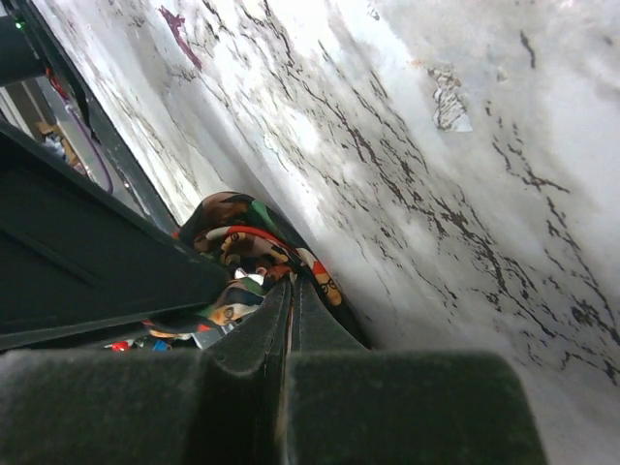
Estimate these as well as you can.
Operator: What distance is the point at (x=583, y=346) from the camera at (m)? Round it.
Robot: It's 0.07 m away.
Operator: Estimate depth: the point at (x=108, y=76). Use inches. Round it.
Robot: About 10 in.
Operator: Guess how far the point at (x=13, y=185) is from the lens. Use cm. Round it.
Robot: Close to 11 cm.
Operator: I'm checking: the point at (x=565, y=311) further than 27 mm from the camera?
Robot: yes
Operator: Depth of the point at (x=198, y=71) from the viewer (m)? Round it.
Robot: It's roughly 0.14 m from the lens.
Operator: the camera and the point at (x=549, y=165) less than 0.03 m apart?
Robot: no
